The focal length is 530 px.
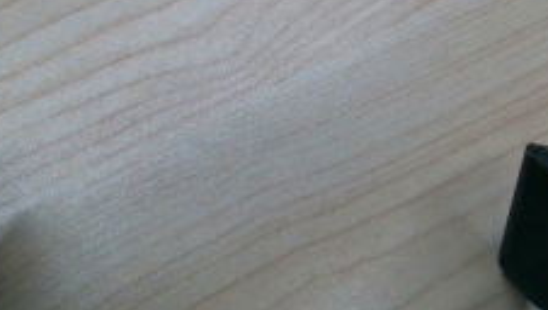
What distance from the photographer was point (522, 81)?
0.125 metres

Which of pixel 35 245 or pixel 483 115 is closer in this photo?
pixel 35 245

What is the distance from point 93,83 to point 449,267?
3.20 inches

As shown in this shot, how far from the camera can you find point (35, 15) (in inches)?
4.51

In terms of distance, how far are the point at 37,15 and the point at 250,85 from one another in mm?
51

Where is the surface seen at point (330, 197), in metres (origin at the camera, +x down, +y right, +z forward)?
(0.009, 0.011, 0.108)

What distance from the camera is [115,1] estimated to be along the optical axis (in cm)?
11.9

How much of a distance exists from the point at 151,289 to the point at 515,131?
8.3 centimetres

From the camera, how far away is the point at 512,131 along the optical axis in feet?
0.391

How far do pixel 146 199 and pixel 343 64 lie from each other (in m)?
0.053

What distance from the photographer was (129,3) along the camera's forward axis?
0.120 meters

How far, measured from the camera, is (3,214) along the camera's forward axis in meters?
0.096

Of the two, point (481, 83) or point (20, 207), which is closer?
point (20, 207)

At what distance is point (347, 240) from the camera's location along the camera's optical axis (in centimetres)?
10.4

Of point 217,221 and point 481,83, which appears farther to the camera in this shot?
point 481,83

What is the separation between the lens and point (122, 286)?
0.309 feet

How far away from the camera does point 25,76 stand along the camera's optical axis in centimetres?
10.8

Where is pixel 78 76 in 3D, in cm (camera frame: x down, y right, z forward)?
(-1.7, -4.2, 11.0)

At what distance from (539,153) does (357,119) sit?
0.039 m

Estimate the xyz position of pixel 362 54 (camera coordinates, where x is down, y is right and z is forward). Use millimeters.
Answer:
(-22, 19, 123)
